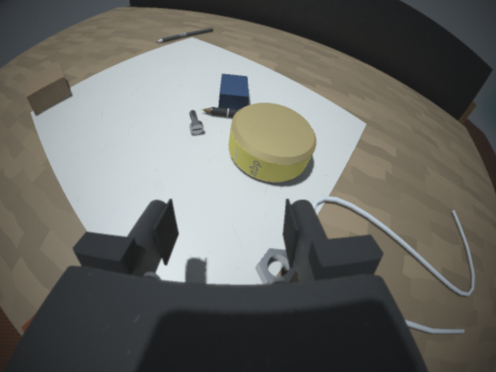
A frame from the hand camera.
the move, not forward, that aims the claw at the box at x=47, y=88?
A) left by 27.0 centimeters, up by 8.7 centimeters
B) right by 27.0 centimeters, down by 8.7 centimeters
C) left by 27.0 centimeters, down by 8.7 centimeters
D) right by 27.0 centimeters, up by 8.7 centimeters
A
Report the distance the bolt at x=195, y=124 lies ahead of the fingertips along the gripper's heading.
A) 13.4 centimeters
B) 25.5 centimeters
A
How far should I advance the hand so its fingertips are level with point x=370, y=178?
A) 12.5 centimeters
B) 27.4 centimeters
A
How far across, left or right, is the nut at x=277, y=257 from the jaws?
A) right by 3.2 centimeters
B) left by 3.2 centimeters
A
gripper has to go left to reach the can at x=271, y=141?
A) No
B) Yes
A
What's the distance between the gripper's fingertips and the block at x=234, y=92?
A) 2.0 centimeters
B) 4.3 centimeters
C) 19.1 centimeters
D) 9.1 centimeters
C
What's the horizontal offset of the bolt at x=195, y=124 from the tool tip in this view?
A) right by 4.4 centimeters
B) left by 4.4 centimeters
B
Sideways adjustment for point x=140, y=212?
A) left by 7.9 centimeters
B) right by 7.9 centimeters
A
